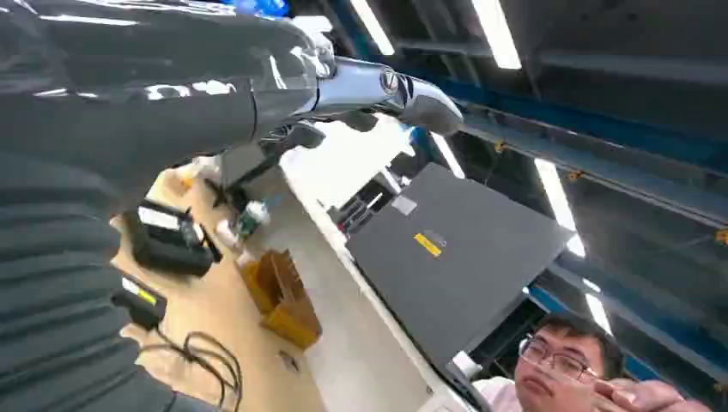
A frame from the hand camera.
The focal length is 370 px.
As the crow flies, the surface at 221,351 to the surface at 372,372 is 12.0 inches.
From the surface at 378,252 to the surface at 455,262 it is 6.3 inches.
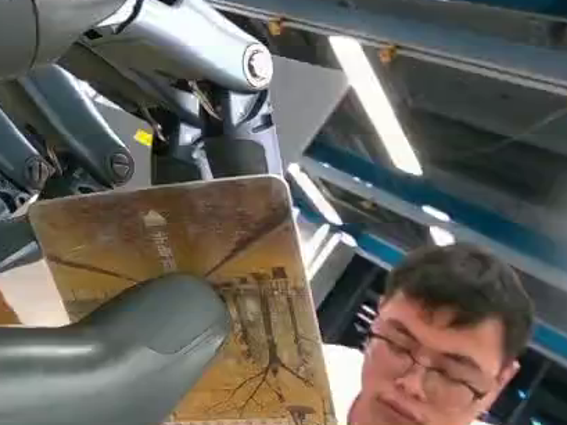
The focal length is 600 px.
As the crow flies, the surface at 551,249 to the surface at 20,310 is 134.9 inches.
From the surface at 542,67 to the surface at 429,211 it is 68.1 inches.
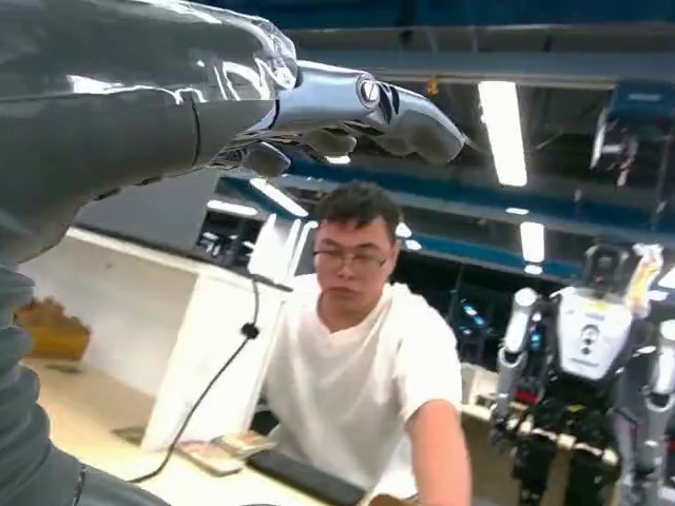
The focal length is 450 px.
As the crow flies, the surface at 293,475 to the surface at 515,361 is 59.5 inches.
From the surface at 246,384 to the surface at 523,319 it is 58.8 inches.
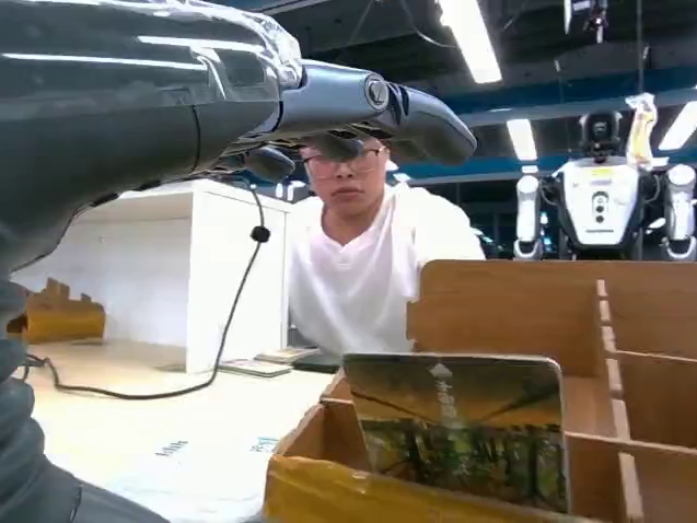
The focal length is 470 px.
As the crow flies, the surface at 557,183 to the surface at 595,169 is 5.8 inches.
From the surface at 93,235 to the surface at 548,290 it is 36.9 inches.
